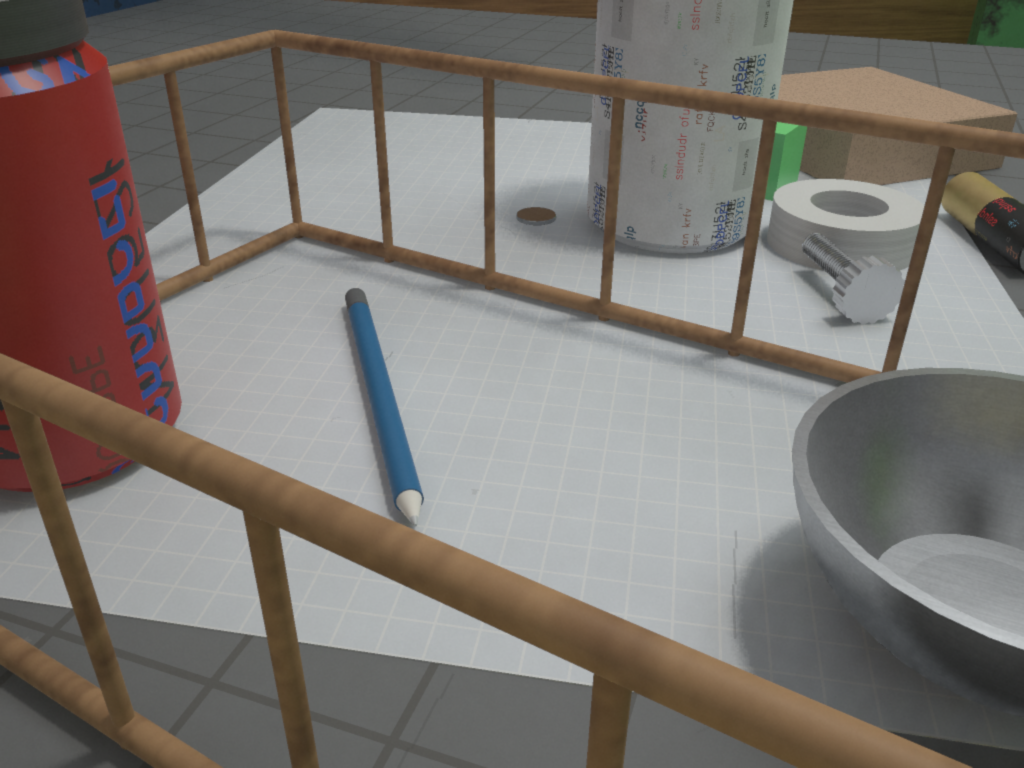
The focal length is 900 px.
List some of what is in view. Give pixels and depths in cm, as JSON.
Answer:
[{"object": "pen", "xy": [385, 409], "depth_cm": 26.5}, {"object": "bolt", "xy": [857, 281], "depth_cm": 31.9}]

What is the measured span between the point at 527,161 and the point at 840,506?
1.047ft

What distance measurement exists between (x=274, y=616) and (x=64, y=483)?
145mm

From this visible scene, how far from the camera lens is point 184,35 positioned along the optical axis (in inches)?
30.73

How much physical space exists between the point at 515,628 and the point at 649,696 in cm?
1.5

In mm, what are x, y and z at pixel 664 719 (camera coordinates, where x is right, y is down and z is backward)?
(31, 68, -183)

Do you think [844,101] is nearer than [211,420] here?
No

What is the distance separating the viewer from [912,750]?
0.255ft

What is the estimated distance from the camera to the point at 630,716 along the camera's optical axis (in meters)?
0.184

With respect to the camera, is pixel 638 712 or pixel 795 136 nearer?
pixel 638 712

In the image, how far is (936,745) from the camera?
17.9 centimetres

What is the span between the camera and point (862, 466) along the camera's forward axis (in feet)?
0.735

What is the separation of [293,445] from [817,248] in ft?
0.708

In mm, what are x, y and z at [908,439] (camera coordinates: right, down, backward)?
(100, 14, -229)

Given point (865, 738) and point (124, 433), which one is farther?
point (124, 433)

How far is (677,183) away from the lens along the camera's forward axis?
0.363 metres

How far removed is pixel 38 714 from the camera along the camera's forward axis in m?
0.183

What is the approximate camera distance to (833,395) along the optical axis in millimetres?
216
